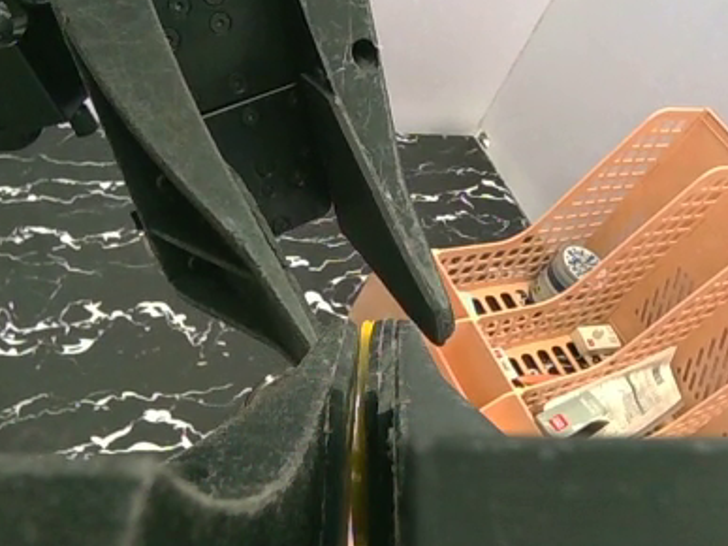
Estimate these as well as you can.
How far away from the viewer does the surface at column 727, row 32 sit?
I'd say 73.6 centimetres.
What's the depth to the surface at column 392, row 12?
Around 85.8 centimetres.
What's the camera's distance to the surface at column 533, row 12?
It's 93.8 centimetres away.
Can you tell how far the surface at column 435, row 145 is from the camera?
It's 99.2 centimetres away.
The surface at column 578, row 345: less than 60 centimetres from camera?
no
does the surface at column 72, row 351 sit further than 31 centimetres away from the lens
yes
